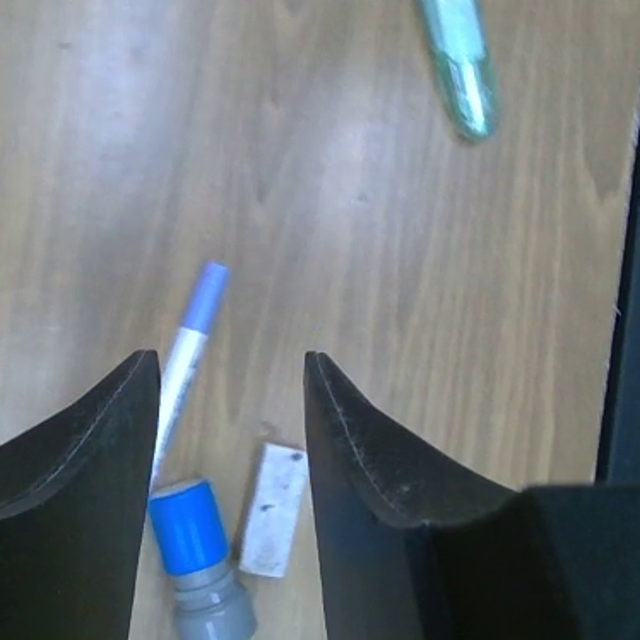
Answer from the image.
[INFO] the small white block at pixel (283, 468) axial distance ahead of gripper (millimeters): 42
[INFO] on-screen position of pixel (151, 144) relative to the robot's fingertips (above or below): above
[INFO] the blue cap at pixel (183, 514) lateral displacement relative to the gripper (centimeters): 2.3 left
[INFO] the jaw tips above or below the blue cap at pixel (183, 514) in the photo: above
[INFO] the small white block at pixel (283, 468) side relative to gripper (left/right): right
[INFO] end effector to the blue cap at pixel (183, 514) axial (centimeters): 1.8
